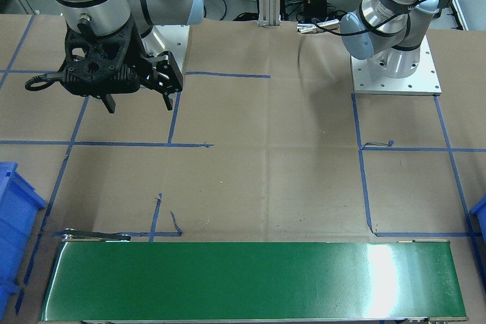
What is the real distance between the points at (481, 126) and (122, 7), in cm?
92.8
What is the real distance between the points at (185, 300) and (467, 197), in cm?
68.7
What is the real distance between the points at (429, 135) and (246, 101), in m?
0.506
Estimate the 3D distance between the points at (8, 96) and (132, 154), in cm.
40.6
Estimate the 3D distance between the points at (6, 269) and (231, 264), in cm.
44.9
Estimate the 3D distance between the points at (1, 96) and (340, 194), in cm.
93.7
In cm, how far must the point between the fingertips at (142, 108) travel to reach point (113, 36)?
17.5
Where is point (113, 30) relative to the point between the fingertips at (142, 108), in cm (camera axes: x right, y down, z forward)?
3.3, -6.3, -16.8
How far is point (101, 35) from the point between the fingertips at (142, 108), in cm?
18.4
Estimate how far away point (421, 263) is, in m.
0.767
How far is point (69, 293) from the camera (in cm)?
70.3
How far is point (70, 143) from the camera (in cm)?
95.1
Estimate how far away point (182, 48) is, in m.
1.123
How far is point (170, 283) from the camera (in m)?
0.725
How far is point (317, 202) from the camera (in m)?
0.901
